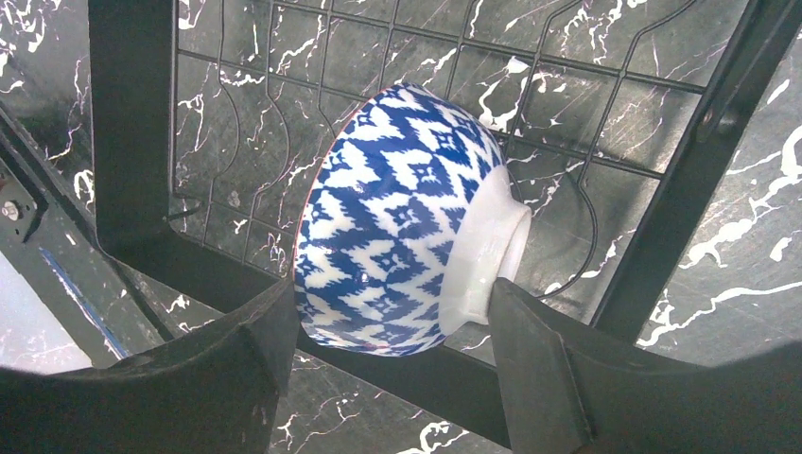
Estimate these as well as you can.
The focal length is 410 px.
**Question:** Should a person facing the camera turn left to look at the dish rack at x=168, y=238?
**Answer:** no

**Question:** Should a person facing the camera turn right to look at the dish rack at x=168, y=238?
**Answer:** yes

